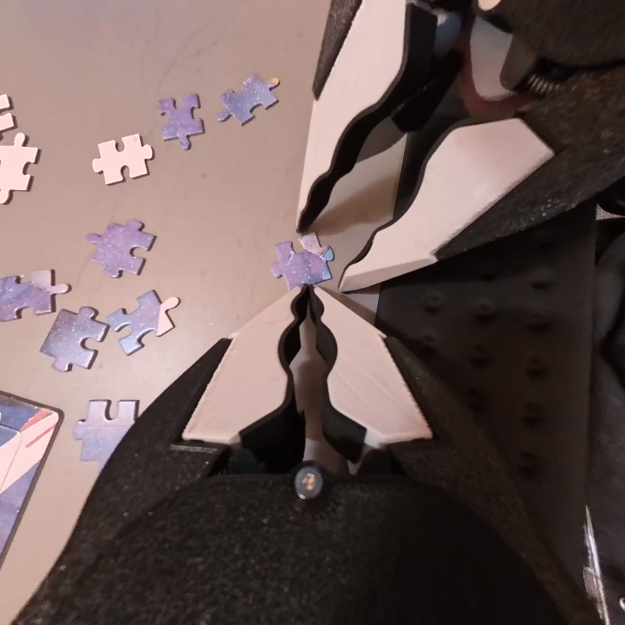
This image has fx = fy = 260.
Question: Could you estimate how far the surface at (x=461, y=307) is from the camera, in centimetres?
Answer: 13.2 centimetres

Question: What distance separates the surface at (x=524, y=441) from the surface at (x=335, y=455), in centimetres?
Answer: 8.8 centimetres

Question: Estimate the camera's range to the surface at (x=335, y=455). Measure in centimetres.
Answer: 14.1 centimetres

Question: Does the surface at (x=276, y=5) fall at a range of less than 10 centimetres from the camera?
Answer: no

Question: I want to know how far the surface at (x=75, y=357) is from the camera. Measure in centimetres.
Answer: 15.1 centimetres

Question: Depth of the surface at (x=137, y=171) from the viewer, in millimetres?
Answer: 170 millimetres

